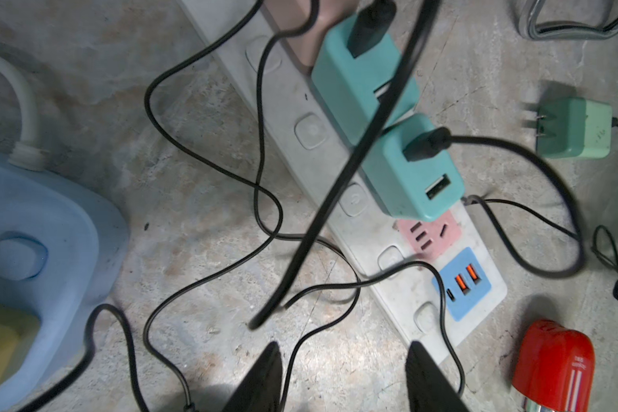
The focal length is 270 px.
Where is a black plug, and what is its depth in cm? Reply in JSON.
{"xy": [434, 141], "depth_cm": 9.4}
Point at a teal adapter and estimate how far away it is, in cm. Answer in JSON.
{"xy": [350, 80], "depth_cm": 10.2}
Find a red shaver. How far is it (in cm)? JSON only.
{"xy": [556, 359], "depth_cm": 19.8}
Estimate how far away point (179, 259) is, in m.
0.157
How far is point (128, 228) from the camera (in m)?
0.150
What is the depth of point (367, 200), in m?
0.153
